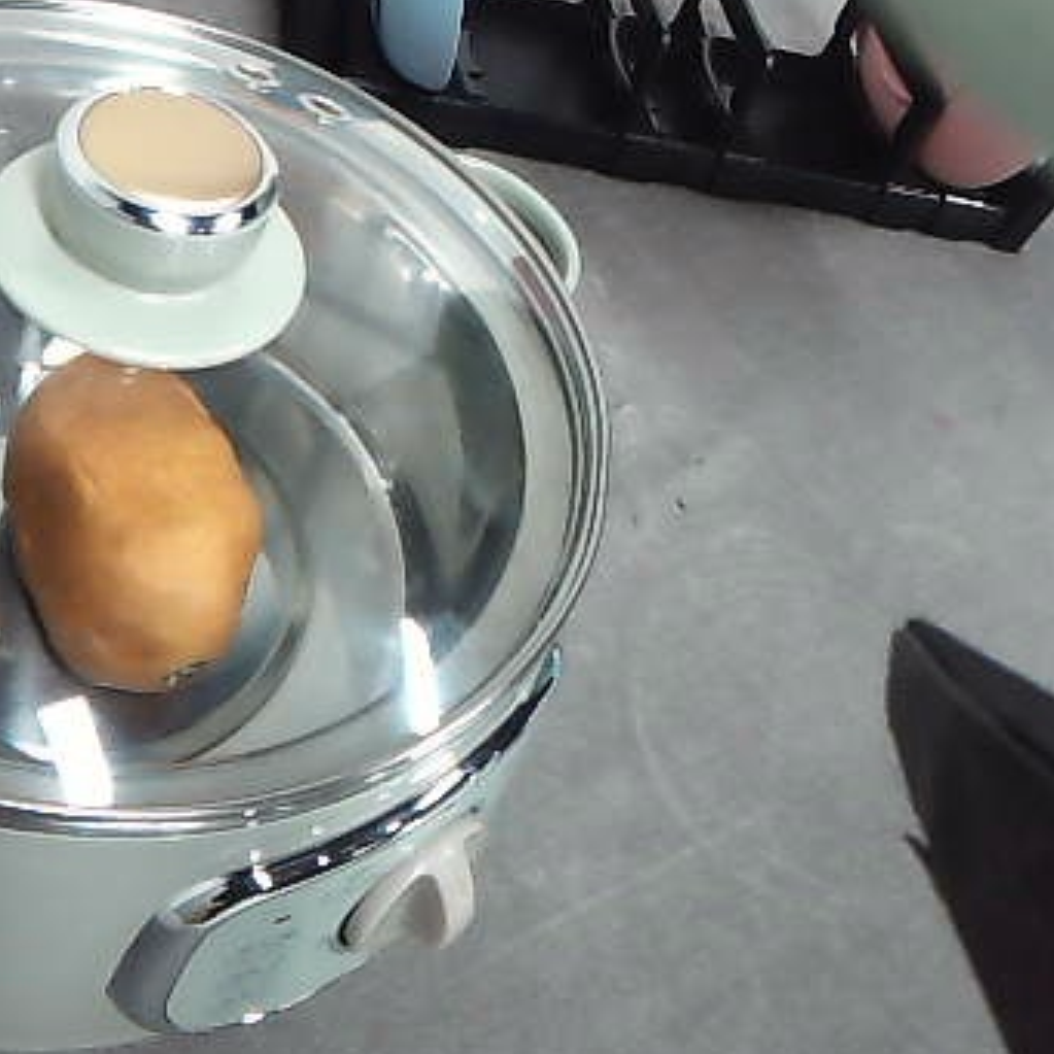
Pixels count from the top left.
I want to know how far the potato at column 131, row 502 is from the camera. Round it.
Around 13 inches.
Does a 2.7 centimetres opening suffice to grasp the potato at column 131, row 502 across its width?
No.
